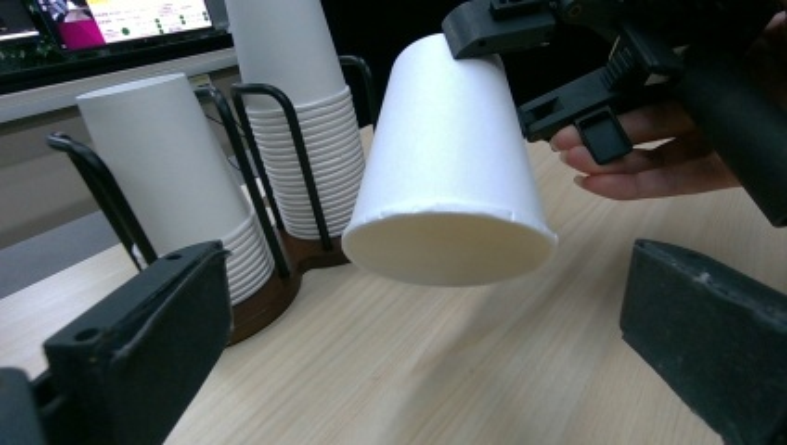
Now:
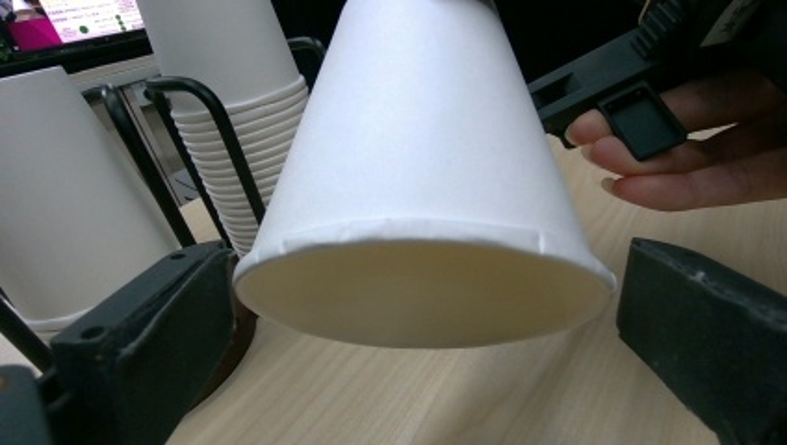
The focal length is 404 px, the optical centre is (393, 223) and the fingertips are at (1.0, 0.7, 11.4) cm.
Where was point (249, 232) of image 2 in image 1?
[300, 207]
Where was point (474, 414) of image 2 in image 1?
[471, 337]
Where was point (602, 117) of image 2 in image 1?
[576, 131]
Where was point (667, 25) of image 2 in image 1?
[623, 68]
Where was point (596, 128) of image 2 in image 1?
[571, 139]
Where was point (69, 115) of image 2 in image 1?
[189, 110]
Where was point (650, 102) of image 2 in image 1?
[611, 121]
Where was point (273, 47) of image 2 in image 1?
[329, 62]
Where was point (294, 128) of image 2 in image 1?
[340, 127]
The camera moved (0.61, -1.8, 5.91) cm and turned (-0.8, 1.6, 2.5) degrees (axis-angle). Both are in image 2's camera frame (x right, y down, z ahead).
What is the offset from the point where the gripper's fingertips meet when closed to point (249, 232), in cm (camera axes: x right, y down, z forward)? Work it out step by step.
Match in image 1: (300, 207)
Lens distortion: small
Without the rotation = (300, 207) rotated by (0.8, -1.6, -2.5) degrees = (287, 206)
Parallax in x = 287 - 249 = 38 px
Pixels from centre = 287 - 393 = -106 px
Depth = (focal length × move right - pixels from centre × move ahead) / parallax = (404 × 0.61 - (-106) × 5.91) / 38 = (246.44 - (-626.46)) / 38 = 872.9 / 38 = 23.0 cm
Right of the camera = (x - centre x) × depth / focal length = (249 - 393) × 23.0 / 404 = -8.2 cm
Down from the camera = (y - centre y) × depth / focal length = (232 - 223) × 23.0 / 404 = 0.5 cm
From the fingertips = (right, down, depth) - fingertips = (-8.2, 0.5, 23.0) - (1.0, 0.7, 11.4) = (-9.2, -0.2, 11.6) cm
Between the fingers? no
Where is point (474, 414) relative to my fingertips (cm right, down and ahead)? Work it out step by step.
Match in image 1: (471, 337)
Lens distortion: small
Without the rotation = (471, 337) rotated by (0.8, -1.6, -2.5) degrees = (464, 327)
Parallax in y = 327 - 414 = -87 px
Pixels from centre = 327 - 223 = 104 px
Depth = (focal length × move down - pixels from centre × move ahead) / parallax = (404 × (-1.8) - 104 × 5.91) / (-87) = (-727.2 - 614.64) / (-87) = -1341.84 / (-87) = 15.4 cm
Right of the camera = (x - centre x) × depth / focal length = (474 - 393) × 15.4 / 404 = 3.1 cm
Down from the camera = (y - centre y) × depth / focal length = (414 - 223) × 15.4 / 404 = 7.3 cm
From the fingertips = (right, down, depth) - fingertips = (3.1, 7.3, 15.4) - (1.0, 0.7, 11.4) = (2.1, 6.6, 4.0) cm
Between the fingers? no
